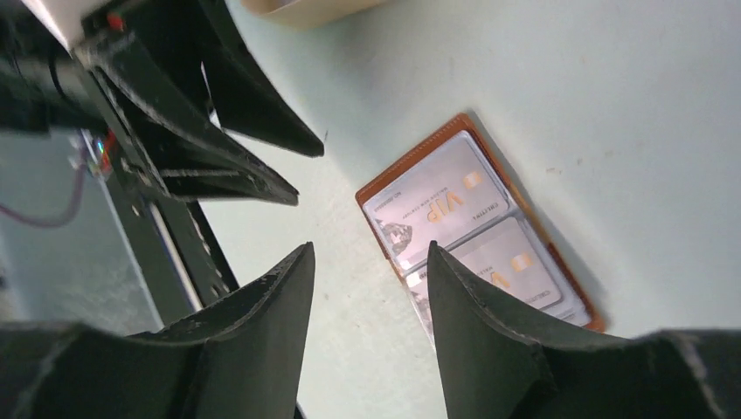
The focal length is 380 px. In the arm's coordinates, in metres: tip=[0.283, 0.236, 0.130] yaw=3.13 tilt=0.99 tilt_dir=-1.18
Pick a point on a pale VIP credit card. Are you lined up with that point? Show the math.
Pale VIP credit card: at (446, 196)
Spot straight below the gripper: (457, 233)
Offset right in the image: about -0.008 m
Offset up in the image: about 0.024 m
Image right, in the arm's axes = (cos(yaw), sin(yaw)) = (cos(3.13), sin(3.13)) = (-1.000, 0.012)
Image up, in the arm's axes = (-sin(yaw), cos(yaw)) = (-0.012, -1.000)
Move = offset right * image right + offset up * image up = -0.008 * (-1.000, 0.012) + 0.024 * (-0.012, -1.000) = (0.008, -0.024) m
New position = tip + move = (0.283, 0.236) + (0.008, -0.024) = (0.291, 0.212) m
Length of the move = sqrt(0.008^2 + (-0.024)^2) = 0.025 m
Lined up (within 0.02 m)? 0.025 >= 0.02, so no
